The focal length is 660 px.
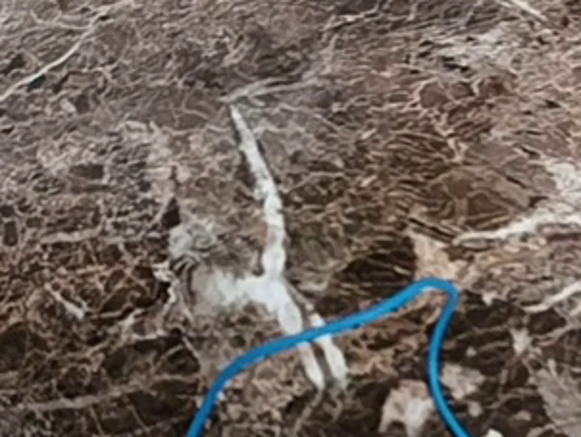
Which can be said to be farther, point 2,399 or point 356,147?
point 356,147

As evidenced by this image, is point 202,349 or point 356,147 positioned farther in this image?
point 356,147

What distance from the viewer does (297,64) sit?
0.170 metres

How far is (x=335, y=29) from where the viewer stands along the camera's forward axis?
6.94 inches

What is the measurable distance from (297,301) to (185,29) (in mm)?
76

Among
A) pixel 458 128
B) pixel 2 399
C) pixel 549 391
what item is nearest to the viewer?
pixel 2 399

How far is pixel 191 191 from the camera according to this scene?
0.498ft

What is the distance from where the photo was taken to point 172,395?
135 mm

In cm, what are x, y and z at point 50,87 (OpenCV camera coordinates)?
(-5.9, -3.3, 15.4)

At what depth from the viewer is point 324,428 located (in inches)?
5.44

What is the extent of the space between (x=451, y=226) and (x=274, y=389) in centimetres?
6.1

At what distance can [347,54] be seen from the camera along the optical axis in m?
0.174

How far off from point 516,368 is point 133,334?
0.299 ft

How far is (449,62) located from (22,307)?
12.8 centimetres

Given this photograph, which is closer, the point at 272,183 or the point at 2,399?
the point at 2,399

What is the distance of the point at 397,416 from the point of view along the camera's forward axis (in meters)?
0.142

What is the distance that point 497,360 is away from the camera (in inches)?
5.96

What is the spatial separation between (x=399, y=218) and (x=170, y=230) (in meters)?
0.055

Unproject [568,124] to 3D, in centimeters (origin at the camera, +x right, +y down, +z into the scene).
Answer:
(8.1, -3.0, 18.2)

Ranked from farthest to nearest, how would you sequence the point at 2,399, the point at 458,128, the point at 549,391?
the point at 458,128
the point at 549,391
the point at 2,399

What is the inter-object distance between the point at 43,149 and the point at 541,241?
0.128 metres

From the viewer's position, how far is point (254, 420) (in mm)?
136

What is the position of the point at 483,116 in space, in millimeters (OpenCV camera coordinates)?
(53, -29, 176)
